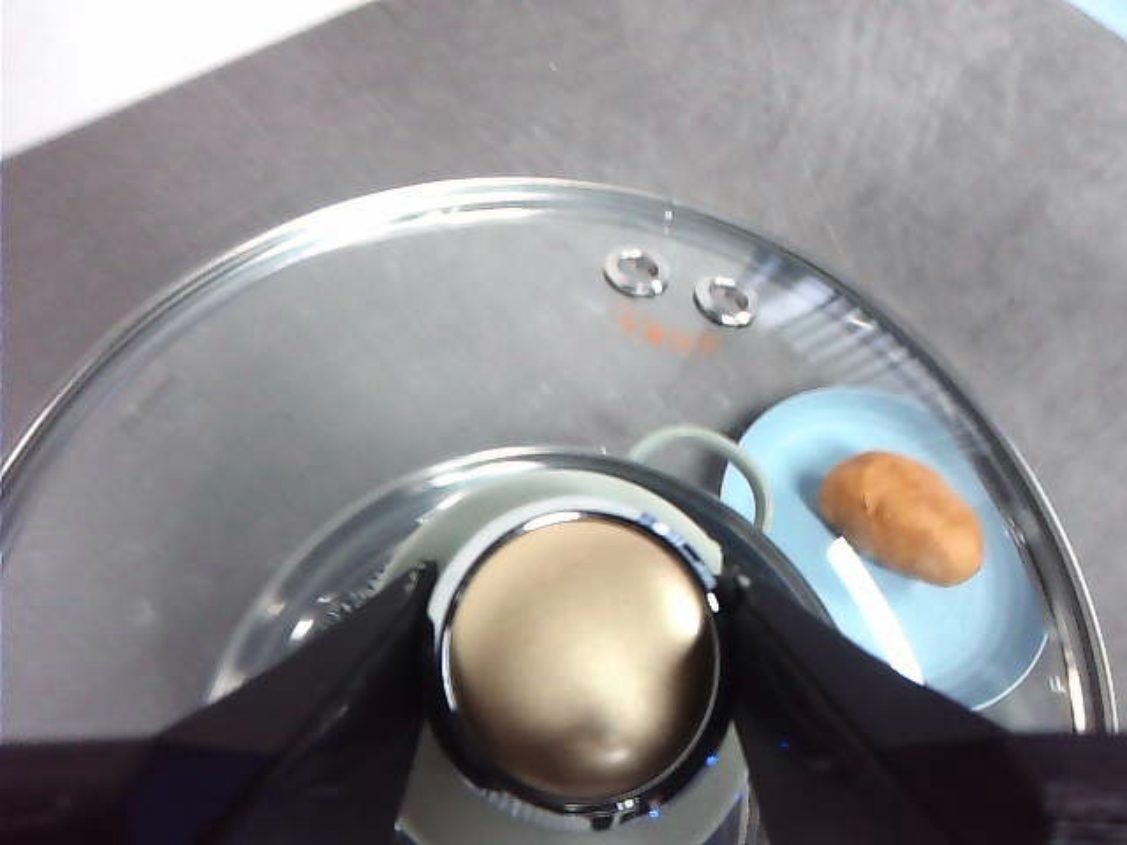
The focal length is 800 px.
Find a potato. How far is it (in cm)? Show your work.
Location: (890, 502)
Opposite edges: (879, 562), (933, 471)
Size in pixels = sqrt((933 - 879)^2 + (562 - 471)^2) = 106 px
Physical size ≈ 6.0 cm
Depth = focal length * physical size / size in pixels = 800 * 6.0 / 106 = 45.3 cm
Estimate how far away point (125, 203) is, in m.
0.55
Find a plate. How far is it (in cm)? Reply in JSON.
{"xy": [969, 641], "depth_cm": 45.9}
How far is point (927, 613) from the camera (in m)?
0.47
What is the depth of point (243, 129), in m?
0.59
